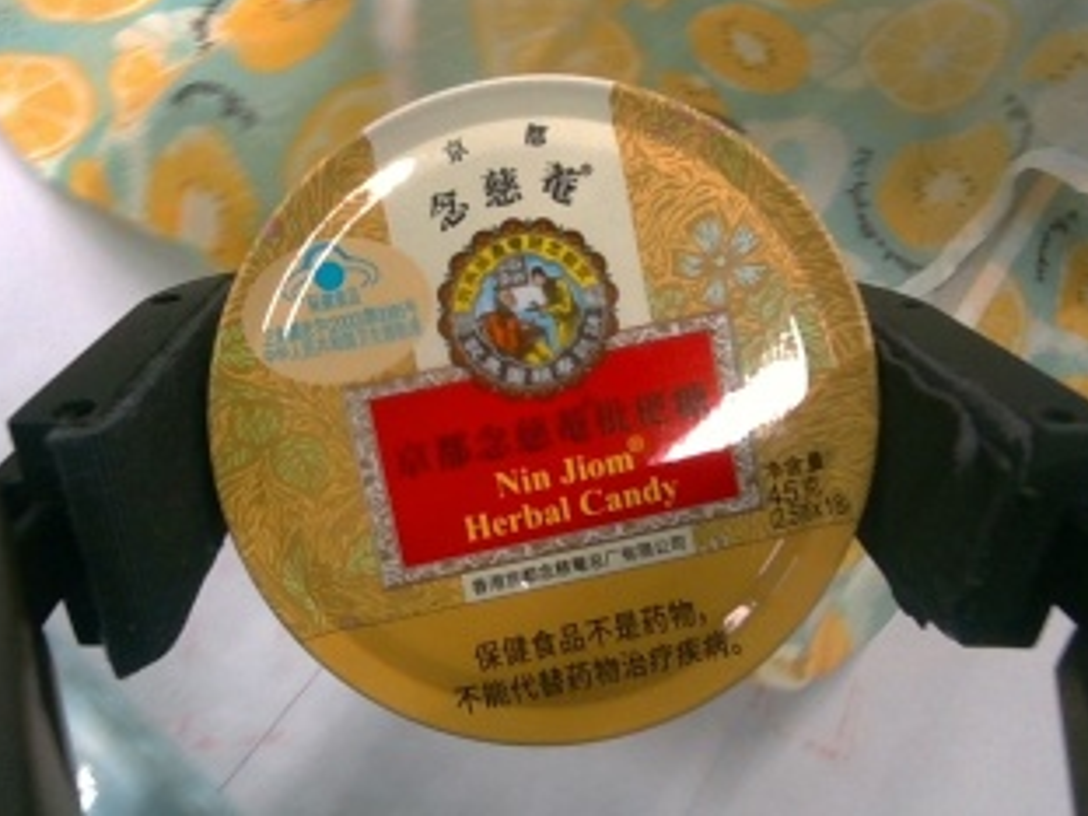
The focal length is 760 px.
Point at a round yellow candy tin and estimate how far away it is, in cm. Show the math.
Pixel: (544, 393)
Edges: (211, 409), (876, 409)
Size in the image = 876 - 211 = 665 px
Actual size: about 6.3 cm
Depth = focal length * actual size / size in the image = 760 * 6.3 / 665 = 7.2 cm
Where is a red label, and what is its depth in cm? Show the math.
Pixel: (516, 474)
Edges: (386, 489), (697, 425)
Size in the image = sqrt((697 - 386)^2 + (489 - 425)^2) = 318 px
Actual size: about 3.0 cm
Depth = focal length * actual size / size in the image = 760 * 3.0 / 318 = 7.2 cm
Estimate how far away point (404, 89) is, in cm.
18.3
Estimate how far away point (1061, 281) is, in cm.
25.0
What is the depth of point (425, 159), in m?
0.07
